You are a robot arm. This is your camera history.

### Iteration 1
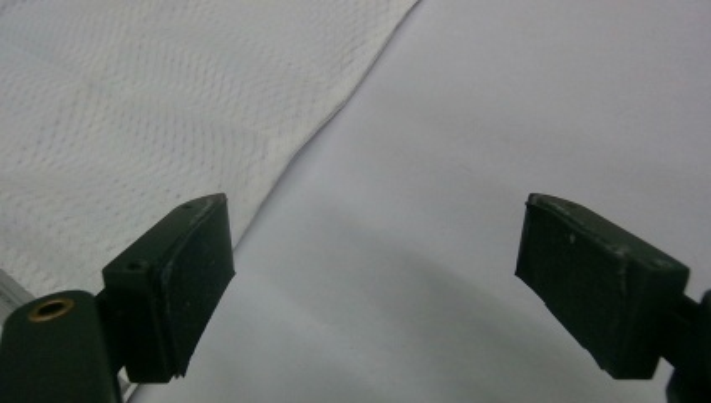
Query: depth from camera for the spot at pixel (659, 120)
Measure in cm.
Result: 15.5 centimeters, roughly.
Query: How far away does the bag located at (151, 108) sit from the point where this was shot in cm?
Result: Approximately 19.7 centimeters.
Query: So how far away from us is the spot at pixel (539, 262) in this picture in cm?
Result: 8.7 centimeters.

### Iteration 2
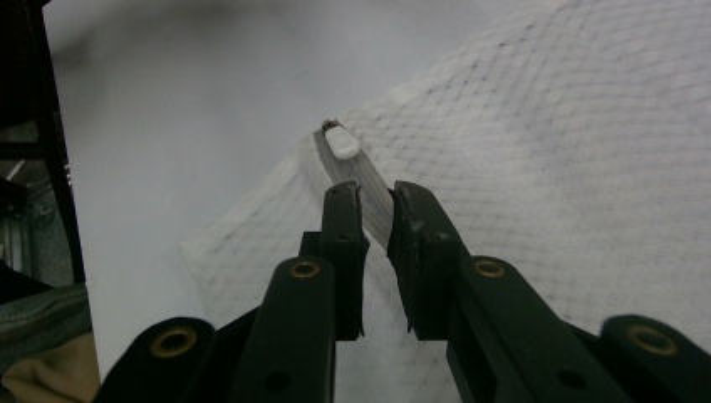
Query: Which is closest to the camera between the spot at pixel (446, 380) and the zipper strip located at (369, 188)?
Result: Closer: the spot at pixel (446, 380)

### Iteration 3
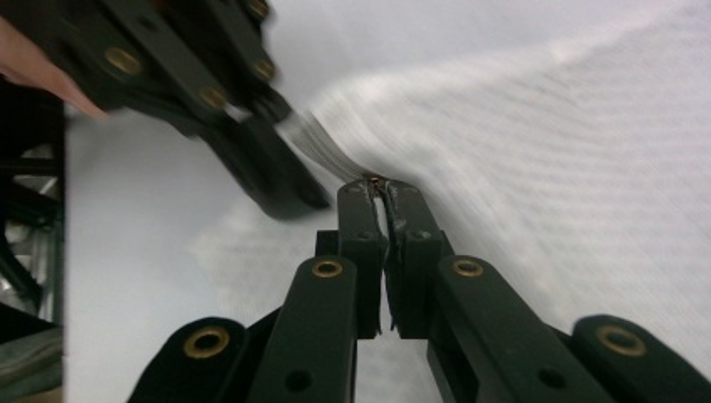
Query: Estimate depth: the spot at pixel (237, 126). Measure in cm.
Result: Its depth is about 10.6 centimeters.
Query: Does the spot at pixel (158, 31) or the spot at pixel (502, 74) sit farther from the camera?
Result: I'd go with the spot at pixel (502, 74).

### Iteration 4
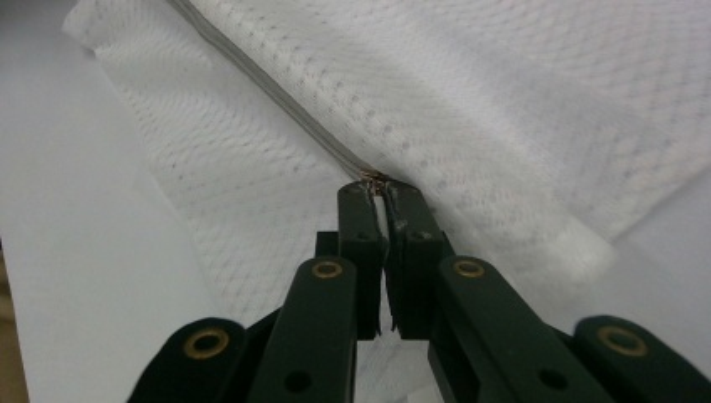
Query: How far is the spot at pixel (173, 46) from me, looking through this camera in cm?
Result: 19.0 centimeters or so.
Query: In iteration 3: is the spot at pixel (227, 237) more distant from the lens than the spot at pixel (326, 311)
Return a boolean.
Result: True
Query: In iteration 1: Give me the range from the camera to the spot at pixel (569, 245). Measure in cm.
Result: That's 7.7 centimeters.
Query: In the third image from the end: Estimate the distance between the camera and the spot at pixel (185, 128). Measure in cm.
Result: 19.5 centimeters.
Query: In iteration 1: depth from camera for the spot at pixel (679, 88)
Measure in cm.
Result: That's 16.2 centimeters.
